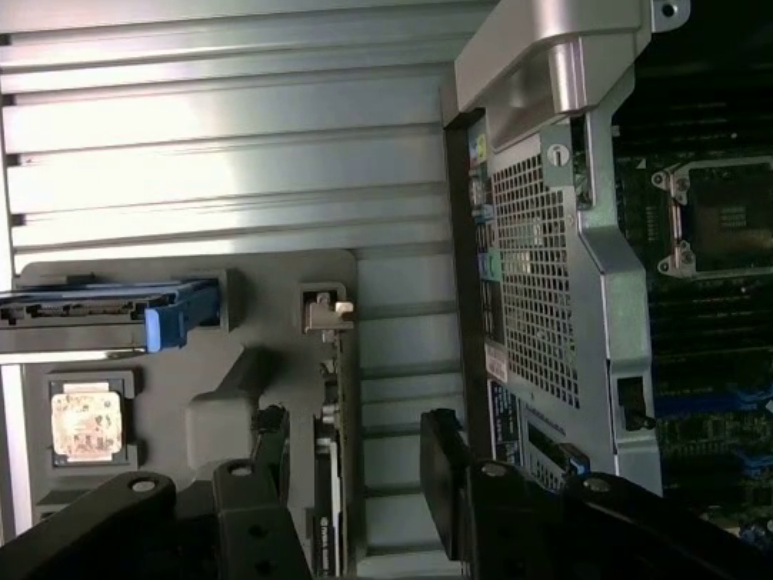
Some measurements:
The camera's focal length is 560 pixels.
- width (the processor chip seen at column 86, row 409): 0.044 m
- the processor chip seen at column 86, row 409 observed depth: 0.351 m
